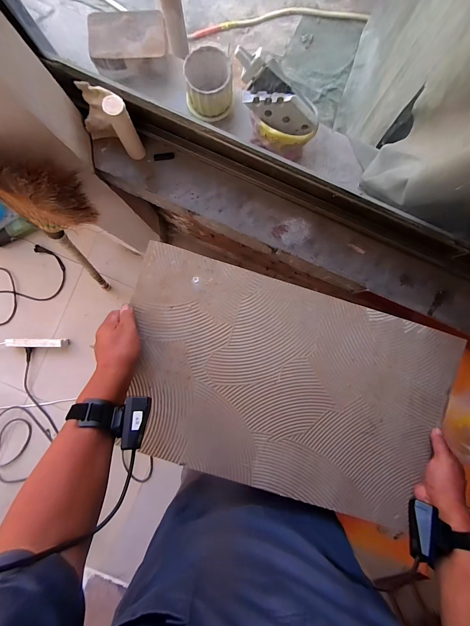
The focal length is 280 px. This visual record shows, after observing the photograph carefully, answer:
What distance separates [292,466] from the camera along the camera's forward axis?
48.4 cm

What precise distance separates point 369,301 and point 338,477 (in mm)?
362

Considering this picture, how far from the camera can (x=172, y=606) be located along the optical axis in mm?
196

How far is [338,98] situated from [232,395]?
61.91 inches

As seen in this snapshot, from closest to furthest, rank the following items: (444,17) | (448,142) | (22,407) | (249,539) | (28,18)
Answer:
(249,539)
(28,18)
(448,142)
(444,17)
(22,407)

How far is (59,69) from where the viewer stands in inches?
17.84

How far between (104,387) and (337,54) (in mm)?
1825

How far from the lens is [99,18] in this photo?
520 mm

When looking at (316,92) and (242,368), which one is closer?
(242,368)

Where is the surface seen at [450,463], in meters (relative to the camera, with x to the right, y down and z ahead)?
(0.338, 0.237, 0.430)

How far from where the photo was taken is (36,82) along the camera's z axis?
15.72 inches

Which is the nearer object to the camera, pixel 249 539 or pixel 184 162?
pixel 249 539

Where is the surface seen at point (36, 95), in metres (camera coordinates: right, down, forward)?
(-0.283, -0.309, 0.400)

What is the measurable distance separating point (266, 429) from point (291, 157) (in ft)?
1.711

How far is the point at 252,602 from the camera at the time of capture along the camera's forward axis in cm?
22.2

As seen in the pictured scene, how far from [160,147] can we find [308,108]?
283 millimetres

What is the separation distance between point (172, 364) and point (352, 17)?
1880 mm

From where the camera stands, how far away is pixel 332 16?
1.371 m

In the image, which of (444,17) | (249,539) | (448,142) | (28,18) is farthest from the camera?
(444,17)

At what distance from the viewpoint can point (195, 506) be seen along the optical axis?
0.519 metres

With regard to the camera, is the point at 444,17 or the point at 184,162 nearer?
the point at 184,162

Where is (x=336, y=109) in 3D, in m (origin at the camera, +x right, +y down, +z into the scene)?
(0.500, -0.998, 1.386)

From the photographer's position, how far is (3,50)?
1.118 ft
